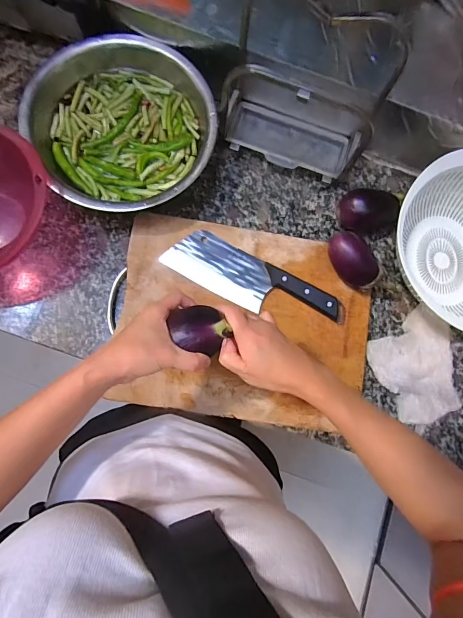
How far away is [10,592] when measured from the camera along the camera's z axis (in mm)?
180

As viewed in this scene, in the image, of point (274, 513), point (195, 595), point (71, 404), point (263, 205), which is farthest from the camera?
point (263, 205)

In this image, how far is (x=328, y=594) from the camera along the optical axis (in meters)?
0.21

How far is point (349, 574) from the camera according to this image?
46.41 inches

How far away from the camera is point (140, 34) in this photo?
53.1 centimetres

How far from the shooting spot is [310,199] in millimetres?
606

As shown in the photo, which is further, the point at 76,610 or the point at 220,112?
the point at 220,112

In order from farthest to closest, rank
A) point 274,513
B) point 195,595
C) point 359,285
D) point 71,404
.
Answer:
point 359,285, point 71,404, point 274,513, point 195,595

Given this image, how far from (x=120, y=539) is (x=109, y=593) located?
0.108 ft

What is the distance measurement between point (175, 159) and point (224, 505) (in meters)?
0.49

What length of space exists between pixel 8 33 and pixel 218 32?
0.38 m

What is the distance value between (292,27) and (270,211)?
259 mm

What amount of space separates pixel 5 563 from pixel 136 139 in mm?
538

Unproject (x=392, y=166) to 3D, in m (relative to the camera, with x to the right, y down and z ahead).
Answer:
(0.286, -0.253, 0.627)

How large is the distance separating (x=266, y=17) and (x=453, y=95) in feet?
0.96

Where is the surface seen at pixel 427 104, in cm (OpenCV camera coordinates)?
(28.8, -30.0, 51.7)

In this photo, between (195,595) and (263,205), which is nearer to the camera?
(195,595)

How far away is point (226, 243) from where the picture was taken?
0.56 meters

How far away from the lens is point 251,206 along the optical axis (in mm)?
598

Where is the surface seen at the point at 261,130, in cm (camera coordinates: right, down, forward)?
(5.2, -30.3, 59.8)

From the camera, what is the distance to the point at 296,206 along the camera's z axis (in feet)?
1.98

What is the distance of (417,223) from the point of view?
0.59m
